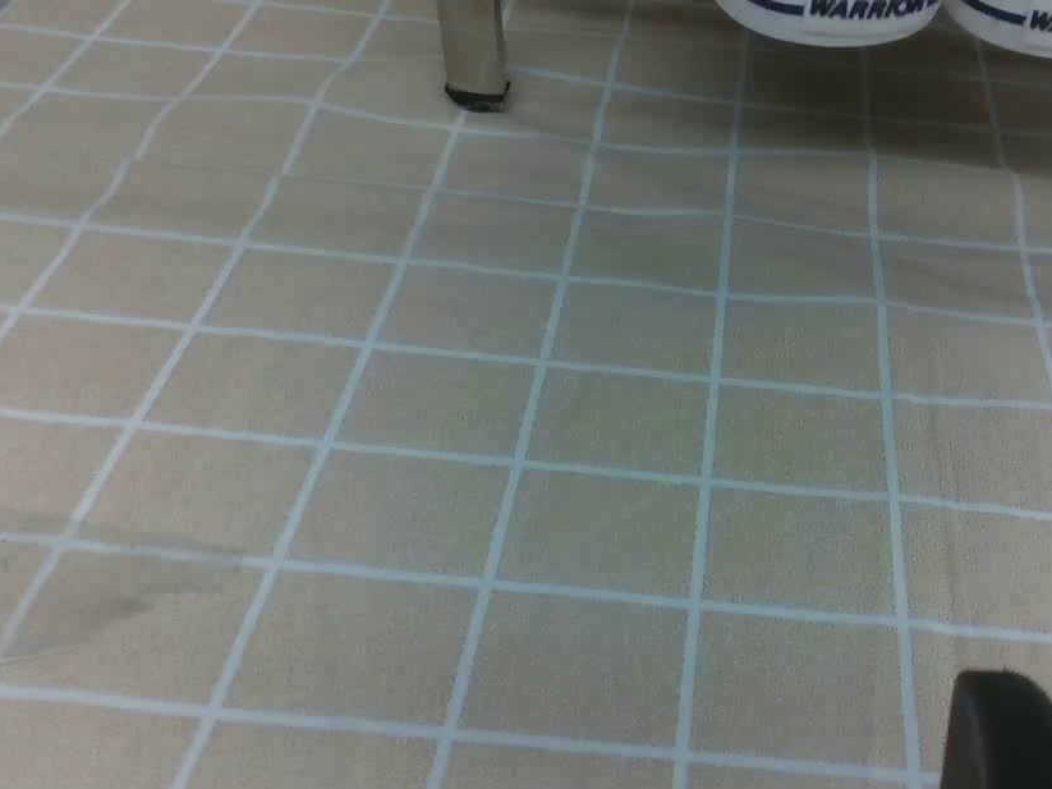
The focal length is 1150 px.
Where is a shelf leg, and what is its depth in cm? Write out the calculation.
Pixel: (474, 53)
Edge pixels: (443, 58), (506, 53)
Size in the image = √((506 - 443)² + (58 - 53)²) = 63 px
Real size ≈ 2.2 cm
Distance from the camera = focal length · real size / size in the image = 1150 · 2.2 / 63 = 40.2 cm
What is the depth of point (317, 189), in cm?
36.9
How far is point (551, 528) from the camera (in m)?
0.27
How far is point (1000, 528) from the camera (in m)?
0.28
